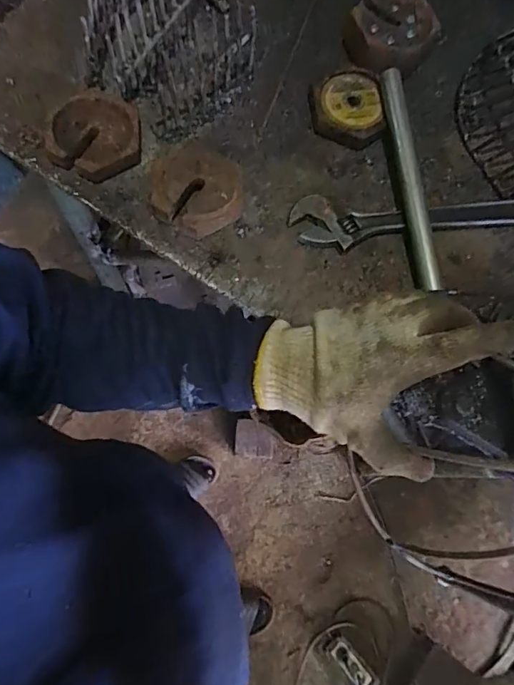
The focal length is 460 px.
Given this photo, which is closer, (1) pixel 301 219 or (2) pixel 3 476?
(2) pixel 3 476

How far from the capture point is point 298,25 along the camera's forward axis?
23.34 inches

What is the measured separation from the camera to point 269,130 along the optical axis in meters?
0.549

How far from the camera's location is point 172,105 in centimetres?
53.8

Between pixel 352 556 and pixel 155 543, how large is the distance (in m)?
1.095

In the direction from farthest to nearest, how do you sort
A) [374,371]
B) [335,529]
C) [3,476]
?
1. [335,529]
2. [374,371]
3. [3,476]

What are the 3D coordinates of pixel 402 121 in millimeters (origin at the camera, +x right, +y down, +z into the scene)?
(162, -246, 507)

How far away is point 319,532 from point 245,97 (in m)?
1.100

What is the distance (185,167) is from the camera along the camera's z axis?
0.485 meters

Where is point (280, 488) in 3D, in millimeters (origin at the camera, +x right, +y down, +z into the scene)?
(65, 404, 1298)

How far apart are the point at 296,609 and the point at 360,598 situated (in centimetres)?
16.7

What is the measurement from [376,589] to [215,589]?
1061mm

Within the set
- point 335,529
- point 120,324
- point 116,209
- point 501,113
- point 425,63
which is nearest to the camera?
point 120,324

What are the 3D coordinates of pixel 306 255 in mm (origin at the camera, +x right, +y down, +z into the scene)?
(54, -97, 505)

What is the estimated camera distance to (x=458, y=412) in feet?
1.461

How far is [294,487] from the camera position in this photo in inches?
51.17

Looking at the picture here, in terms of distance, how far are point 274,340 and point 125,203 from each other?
269 mm

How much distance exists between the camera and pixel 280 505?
4.223 feet

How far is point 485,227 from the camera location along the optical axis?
52.8 centimetres

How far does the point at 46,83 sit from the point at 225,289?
0.328 metres

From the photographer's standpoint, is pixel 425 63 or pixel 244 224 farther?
pixel 425 63

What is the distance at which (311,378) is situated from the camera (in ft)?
1.079

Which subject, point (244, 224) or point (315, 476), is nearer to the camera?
point (244, 224)
